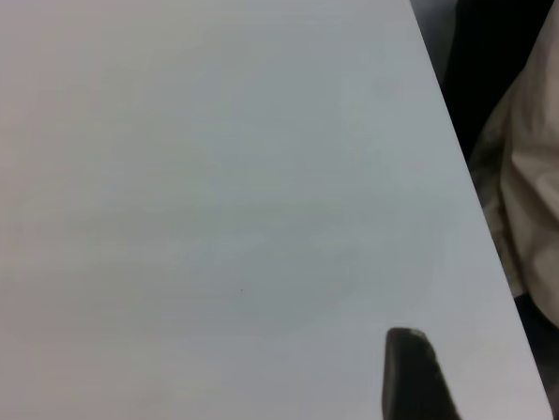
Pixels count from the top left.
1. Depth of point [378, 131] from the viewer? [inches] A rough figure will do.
The depth is 24 in.
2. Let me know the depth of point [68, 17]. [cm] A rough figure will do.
It's 68 cm away.
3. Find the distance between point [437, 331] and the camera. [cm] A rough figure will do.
I'd estimate 50 cm.
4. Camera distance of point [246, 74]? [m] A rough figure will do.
It's 0.65 m away.
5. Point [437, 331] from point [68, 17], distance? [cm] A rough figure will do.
I get 54 cm.
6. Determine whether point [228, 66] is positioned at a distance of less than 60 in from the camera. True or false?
True
